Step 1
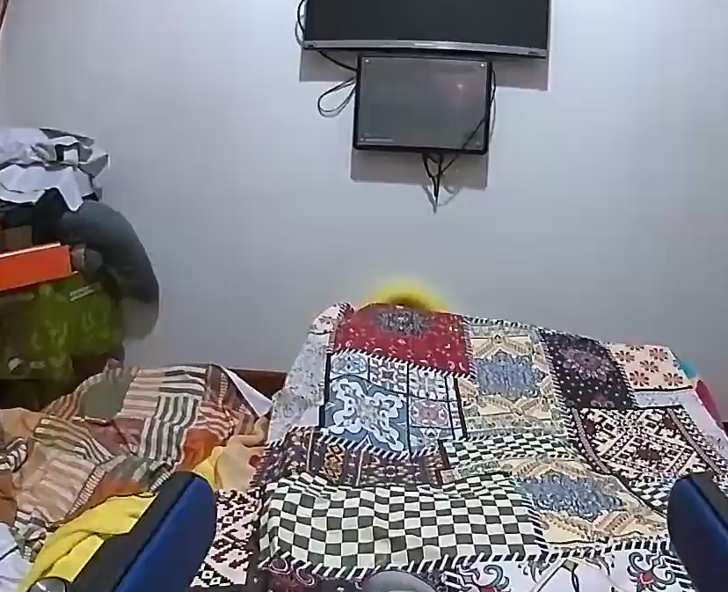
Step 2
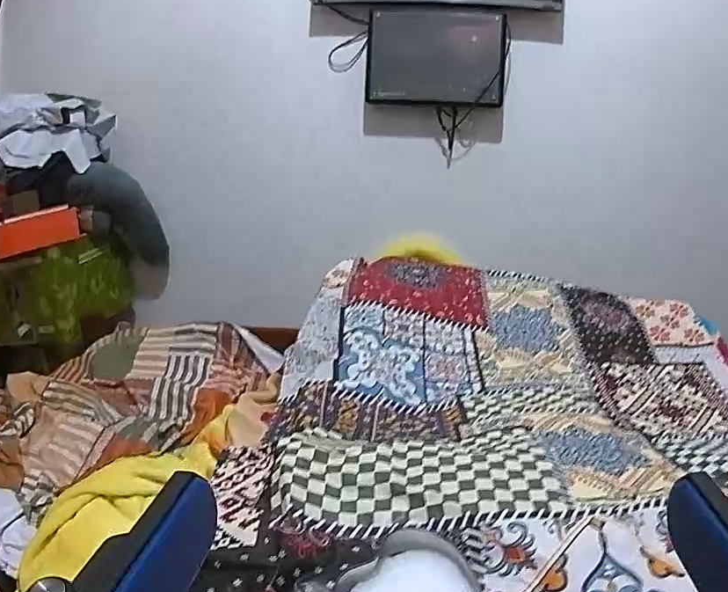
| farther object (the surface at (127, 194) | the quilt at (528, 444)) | The surface at (127, 194) |
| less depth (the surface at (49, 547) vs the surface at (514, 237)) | The surface at (49, 547) |
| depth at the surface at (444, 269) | 3.3 ft |
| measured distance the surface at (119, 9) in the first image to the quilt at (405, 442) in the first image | 5.9 ft |
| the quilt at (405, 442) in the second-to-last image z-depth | 2.5 ft |
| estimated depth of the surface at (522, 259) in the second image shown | 5.4 ft |
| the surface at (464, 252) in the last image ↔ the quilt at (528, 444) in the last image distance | 4.0 ft |
